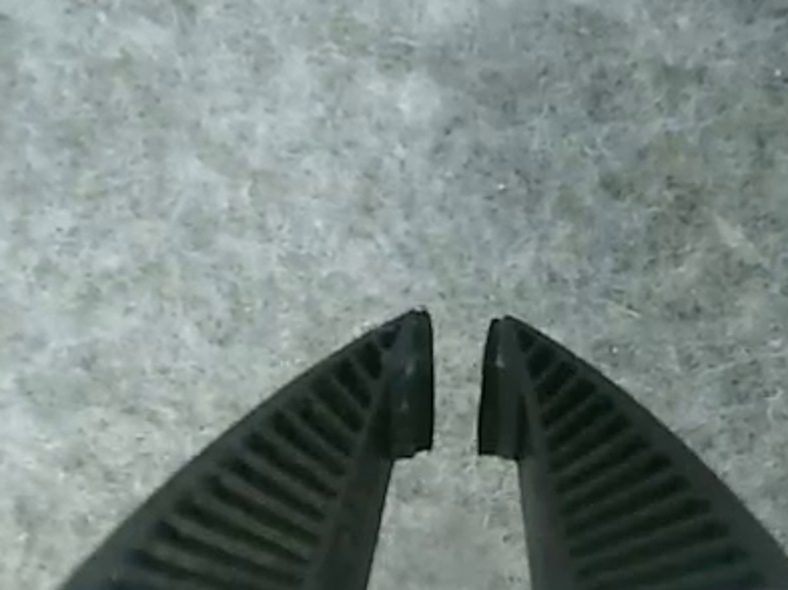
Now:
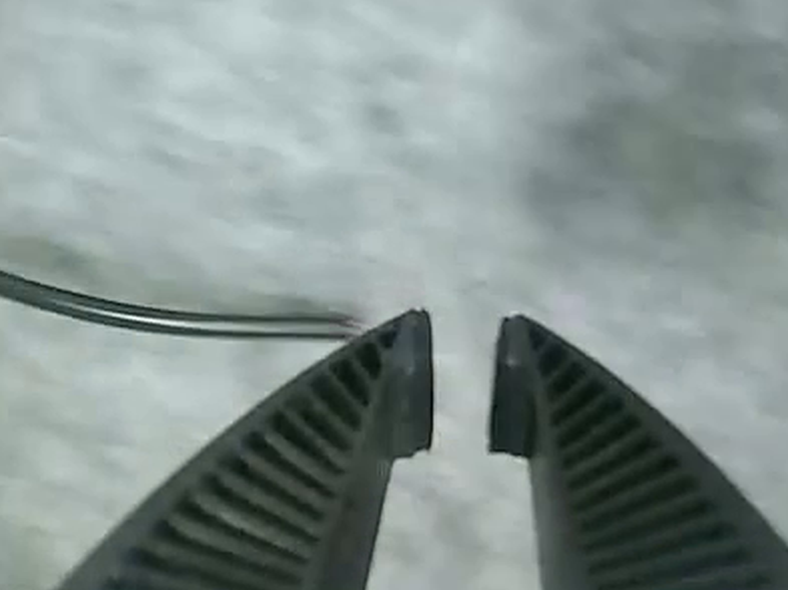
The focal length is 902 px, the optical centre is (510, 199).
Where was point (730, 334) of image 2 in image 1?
[168, 266]
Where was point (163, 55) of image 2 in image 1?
out of view
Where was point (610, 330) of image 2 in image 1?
[39, 275]
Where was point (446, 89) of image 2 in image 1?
out of view
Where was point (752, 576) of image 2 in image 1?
on the gripper
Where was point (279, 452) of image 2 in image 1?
on the gripper
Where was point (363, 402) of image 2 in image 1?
on the gripper
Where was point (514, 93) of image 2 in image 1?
out of view
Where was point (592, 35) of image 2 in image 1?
out of view
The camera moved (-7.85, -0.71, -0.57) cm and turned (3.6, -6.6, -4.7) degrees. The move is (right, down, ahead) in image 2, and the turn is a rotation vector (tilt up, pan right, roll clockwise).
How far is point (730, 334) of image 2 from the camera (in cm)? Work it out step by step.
Match in image 1: (168, 266)
Lens distortion: small
Corrected for the turn = (168, 266) rotated by (-3.6, 6.6, 4.7) degrees = (274, 297)
Parallax in x = 274 − 730 = -456 px
Pixels from centre = 274 − 510 = -236 px
Depth = (focal length × move right − pixels from centre × move ahead) / parallax = (902 × (-7.85) − (-236) × (-0.57)) / (-456) = (-7080.7 − 134.52) / (-456) = -7215.22 / (-456) = 15.8 cm
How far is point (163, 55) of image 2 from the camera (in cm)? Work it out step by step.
Match in image 1: out of view, so can't triangulate
Depth by eye ≈ 16.5 cm
